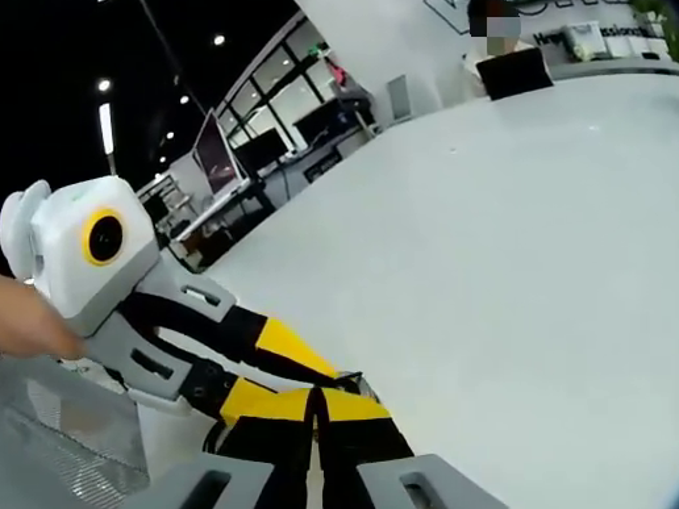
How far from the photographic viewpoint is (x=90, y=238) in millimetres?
90

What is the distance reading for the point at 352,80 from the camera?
2104 mm

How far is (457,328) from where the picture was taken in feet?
0.505

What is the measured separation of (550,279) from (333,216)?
35.0 cm

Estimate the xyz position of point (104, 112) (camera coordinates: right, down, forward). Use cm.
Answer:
(-226.0, -140.0, 170.9)

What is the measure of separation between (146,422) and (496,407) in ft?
1.021

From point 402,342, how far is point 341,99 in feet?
8.123

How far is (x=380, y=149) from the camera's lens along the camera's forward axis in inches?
30.12

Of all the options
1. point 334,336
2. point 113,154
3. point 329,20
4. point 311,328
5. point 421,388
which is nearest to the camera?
point 421,388

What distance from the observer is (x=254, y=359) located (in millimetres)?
139

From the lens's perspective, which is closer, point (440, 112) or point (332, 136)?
point (440, 112)

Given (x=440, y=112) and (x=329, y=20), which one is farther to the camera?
(x=329, y=20)

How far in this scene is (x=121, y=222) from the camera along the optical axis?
10.9cm

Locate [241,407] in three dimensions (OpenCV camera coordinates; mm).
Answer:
(-43, 70, 107)

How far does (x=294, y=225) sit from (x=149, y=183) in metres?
4.800

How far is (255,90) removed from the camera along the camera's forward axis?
3594 millimetres

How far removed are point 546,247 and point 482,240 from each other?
0.192ft

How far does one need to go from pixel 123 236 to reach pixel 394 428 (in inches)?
5.79

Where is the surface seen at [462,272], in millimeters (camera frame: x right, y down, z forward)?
(91, 14, 192)

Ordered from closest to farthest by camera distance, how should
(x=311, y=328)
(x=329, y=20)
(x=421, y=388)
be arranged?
(x=421, y=388), (x=311, y=328), (x=329, y=20)

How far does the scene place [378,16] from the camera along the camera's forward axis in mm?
1666

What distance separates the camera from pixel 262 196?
0.880 metres

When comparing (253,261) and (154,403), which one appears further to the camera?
(253,261)
